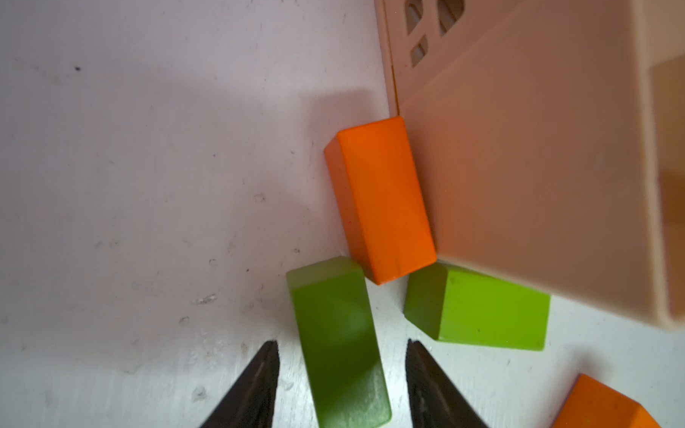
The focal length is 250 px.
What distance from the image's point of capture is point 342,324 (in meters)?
0.100

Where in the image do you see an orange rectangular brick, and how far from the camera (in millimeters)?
(381, 200), 102 millimeters

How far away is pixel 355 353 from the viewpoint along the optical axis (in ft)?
0.332

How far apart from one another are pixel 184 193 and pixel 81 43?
0.067 m

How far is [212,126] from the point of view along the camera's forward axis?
0.367ft

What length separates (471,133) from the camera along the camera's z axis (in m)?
0.082

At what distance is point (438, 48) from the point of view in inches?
3.71

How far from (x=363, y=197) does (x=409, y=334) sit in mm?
82

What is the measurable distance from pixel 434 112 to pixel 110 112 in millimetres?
130

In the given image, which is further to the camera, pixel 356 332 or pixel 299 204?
pixel 299 204

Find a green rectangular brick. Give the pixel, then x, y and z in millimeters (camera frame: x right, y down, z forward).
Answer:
[340, 381], at (-1, 61, 99)

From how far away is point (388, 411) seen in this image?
0.104 metres

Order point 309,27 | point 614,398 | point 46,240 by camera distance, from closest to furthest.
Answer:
point 46,240 < point 309,27 < point 614,398

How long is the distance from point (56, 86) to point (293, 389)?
15.5 cm

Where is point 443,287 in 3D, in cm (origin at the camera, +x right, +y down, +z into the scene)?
(4.4, 3.0, 11.1)

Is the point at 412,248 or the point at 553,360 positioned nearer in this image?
the point at 412,248

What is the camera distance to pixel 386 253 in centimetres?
10.3

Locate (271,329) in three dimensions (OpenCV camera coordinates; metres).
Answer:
(-0.033, 0.051, 0.119)

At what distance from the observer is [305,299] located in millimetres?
96
